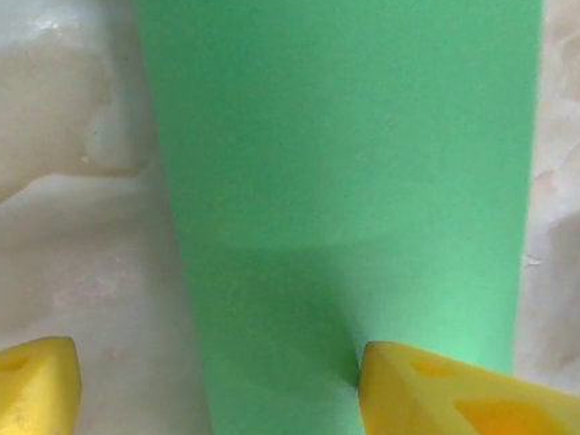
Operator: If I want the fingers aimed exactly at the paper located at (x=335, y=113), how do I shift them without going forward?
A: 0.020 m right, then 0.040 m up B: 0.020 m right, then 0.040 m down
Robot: A
